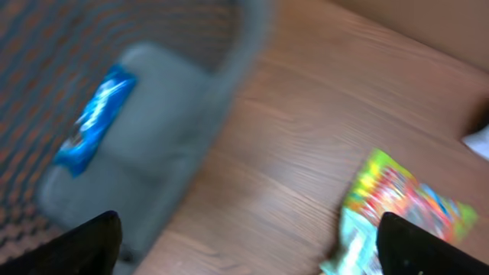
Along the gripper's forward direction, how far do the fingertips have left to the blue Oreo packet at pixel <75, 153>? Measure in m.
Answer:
roughly 0.281 m
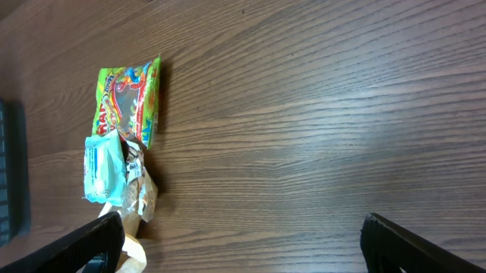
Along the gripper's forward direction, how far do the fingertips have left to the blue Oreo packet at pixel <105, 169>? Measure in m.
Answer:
roughly 0.270 m
